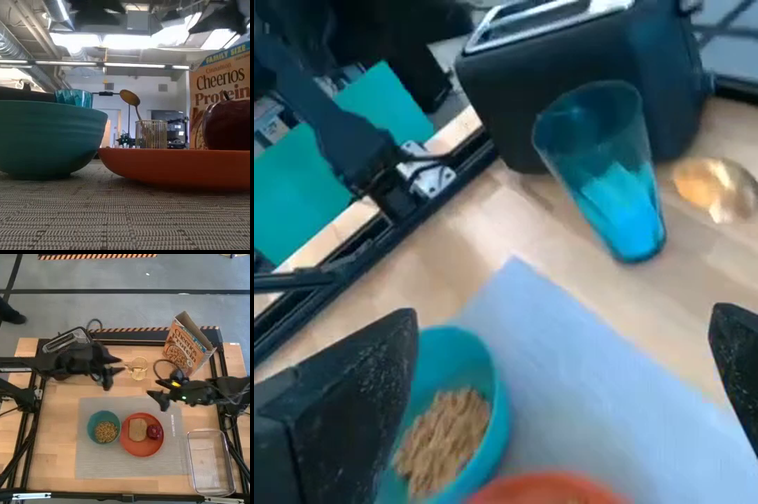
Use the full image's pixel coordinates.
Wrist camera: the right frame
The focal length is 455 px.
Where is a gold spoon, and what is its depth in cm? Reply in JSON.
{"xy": [712, 182], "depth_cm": 26.6}
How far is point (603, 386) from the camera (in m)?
0.385
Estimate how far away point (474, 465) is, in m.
0.329
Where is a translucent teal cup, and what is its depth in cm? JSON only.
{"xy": [614, 168], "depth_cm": 35.7}
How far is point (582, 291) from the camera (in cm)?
46.1
